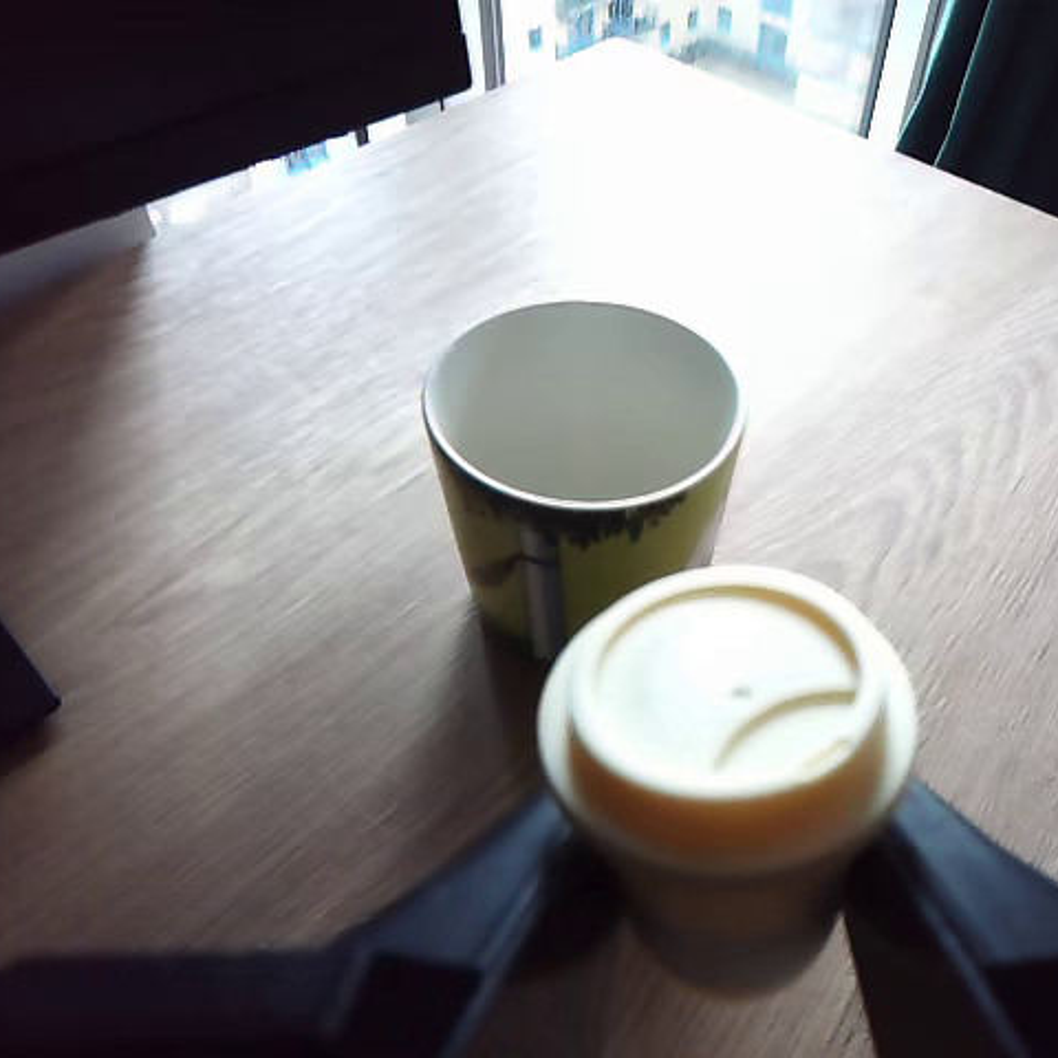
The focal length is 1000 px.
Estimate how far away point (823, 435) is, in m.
0.371
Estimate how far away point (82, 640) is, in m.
0.290
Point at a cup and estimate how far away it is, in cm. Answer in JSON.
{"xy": [730, 726], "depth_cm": 9.1}
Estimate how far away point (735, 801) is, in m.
0.084
